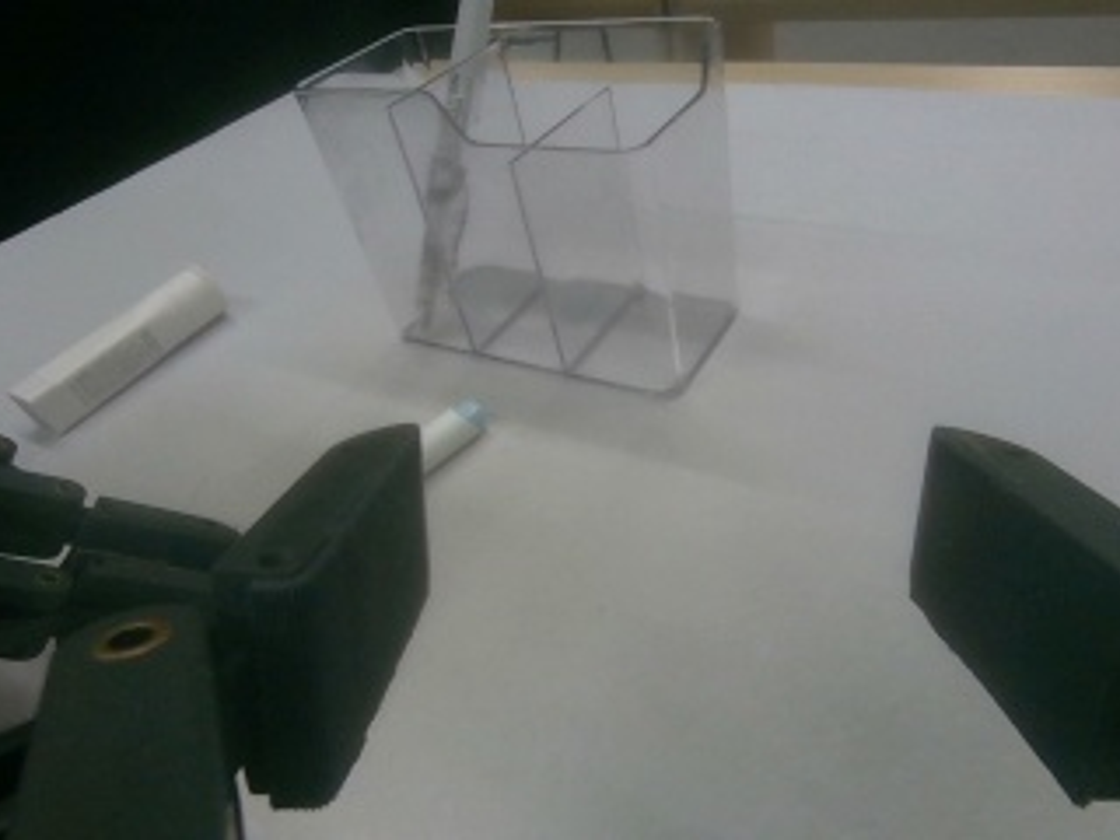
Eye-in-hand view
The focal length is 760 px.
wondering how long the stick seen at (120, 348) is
Maybe 8.9 cm.
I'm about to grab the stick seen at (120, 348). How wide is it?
About 2.3 cm across.
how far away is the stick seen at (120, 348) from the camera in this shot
Its depth is about 31.5 cm.
